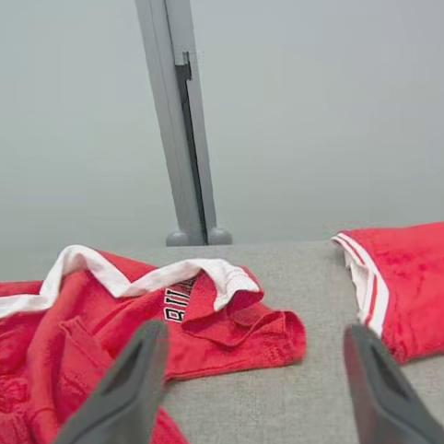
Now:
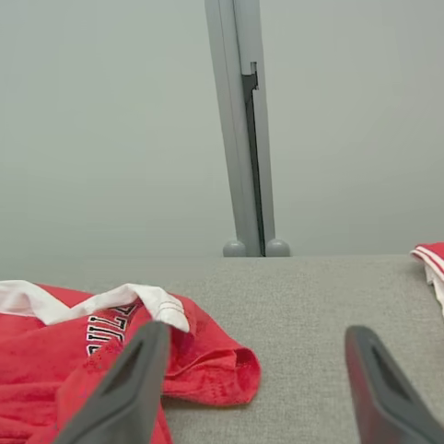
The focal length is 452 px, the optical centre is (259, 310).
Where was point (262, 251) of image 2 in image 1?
[204, 239]
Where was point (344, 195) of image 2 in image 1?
[281, 183]
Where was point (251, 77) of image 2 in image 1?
[184, 68]
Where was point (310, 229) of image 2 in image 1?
[251, 217]
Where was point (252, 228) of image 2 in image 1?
[194, 217]
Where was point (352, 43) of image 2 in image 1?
[281, 35]
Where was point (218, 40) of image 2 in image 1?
[150, 30]
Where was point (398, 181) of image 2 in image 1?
[332, 169]
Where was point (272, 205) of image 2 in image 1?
[212, 194]
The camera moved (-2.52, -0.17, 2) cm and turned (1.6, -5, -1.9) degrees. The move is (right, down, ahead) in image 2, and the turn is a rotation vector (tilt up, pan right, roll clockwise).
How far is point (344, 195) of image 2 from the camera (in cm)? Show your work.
Match in image 1: (281, 183)
Lens distortion: small
With the camera's turn undone = (281, 183) rotated by (-1.6, 5, 1.9) degrees = (325, 197)
Shift in x = 325 - 344 = -19 px
Pixels from centre = 325 - 259 = 66 px
Depth = (focal length * move right - pixels from centre * move ahead) / shift = (452 * (-2.52) - 66 * 2) / (-19) = (-1139.04 - 132) / (-19) = -1271.04 / (-19) = 66.9 cm
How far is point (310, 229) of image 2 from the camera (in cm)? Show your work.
Match in image 1: (251, 217)
Lens distortion: small
With the camera's turn undone = (251, 217) rotated by (-1.6, 5, 1.9) degrees = (293, 230)
Shift in x = 293 - 310 = -17 px
Pixels from centre = 293 - 259 = 34 px
Depth = (focal length * move right - pixels from centre * move ahead) / shift = (452 * (-2.52) - 34 * 2) / (-17) = (-1139.04 - 68) / (-17) = -1207.04 / (-17) = 71.0 cm
